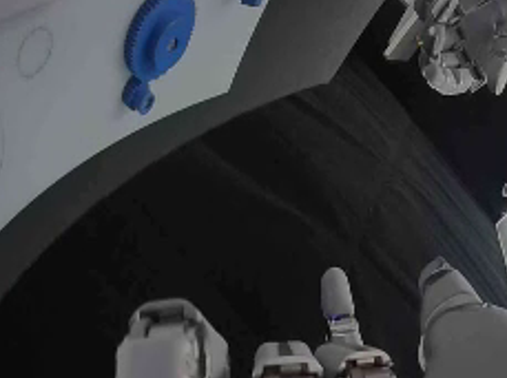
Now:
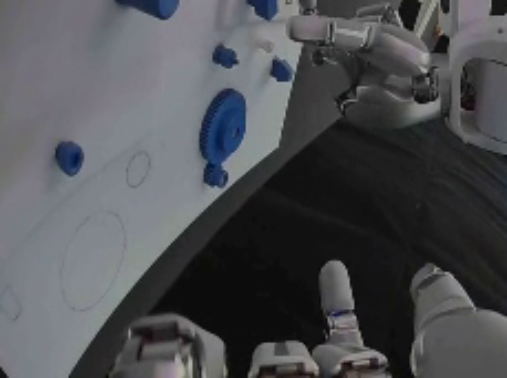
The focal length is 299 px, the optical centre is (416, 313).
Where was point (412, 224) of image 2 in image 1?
[361, 225]
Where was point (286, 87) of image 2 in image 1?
[252, 16]
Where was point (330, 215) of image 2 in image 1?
[276, 196]
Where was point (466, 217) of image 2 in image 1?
[416, 230]
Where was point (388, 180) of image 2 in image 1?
[343, 173]
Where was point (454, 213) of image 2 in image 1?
[405, 223]
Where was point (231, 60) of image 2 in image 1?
out of view
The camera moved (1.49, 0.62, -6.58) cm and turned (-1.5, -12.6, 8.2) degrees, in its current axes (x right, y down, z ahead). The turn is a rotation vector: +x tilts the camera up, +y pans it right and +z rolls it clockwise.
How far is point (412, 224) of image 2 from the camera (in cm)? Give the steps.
Match in image 1: (361, 225)
Lens distortion: too large to triangulate
Estimated depth ≈ 122.2 cm
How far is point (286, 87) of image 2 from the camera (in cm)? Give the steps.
Match in image 1: (252, 16)
Lens distortion: too large to triangulate
Estimated depth ≈ 30.9 cm
